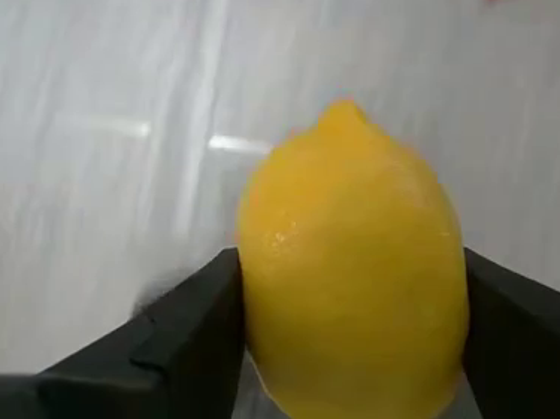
Q1. Estimate depth: the smooth yellow egg-shaped fruit seen at (351, 312).
a: 31.0 cm
b: 58.0 cm
c: 16.6 cm
d: 8.9 cm
A1. d

Q2. Tell me how far into the scene the spot at pixel (214, 304) sits, measured from the camera.
a: 27.6 cm
b: 7.9 cm
c: 4.2 cm
d: 14.8 cm
A2. b

Q3. Check which of the spot at pixel (32, 319) and the spot at pixel (420, 412) is farther from the camera.
a: the spot at pixel (420, 412)
b: the spot at pixel (32, 319)
A3. b

Q4. Depth estimate for the spot at pixel (435, 60), please.
a: 4.1 cm
b: 13.3 cm
c: 7.4 cm
d: 24.1 cm
A4. d

Q5. Tell me which of the spot at pixel (426, 54) and the spot at pixel (341, 272) is more distant from the lens.
a: the spot at pixel (426, 54)
b: the spot at pixel (341, 272)
A5. a

Q6. Tell me the distance between the camera and the spot at pixel (0, 85).
a: 78.9 cm
b: 25.4 cm
c: 44.8 cm
A6. b

Q7. The spot at pixel (420, 412) from the smooth yellow egg-shaped fruit seen at (351, 312), distance?
a: 5.2 cm
b: 20.0 cm
c: 10.2 cm
d: 2.7 cm
A7. d

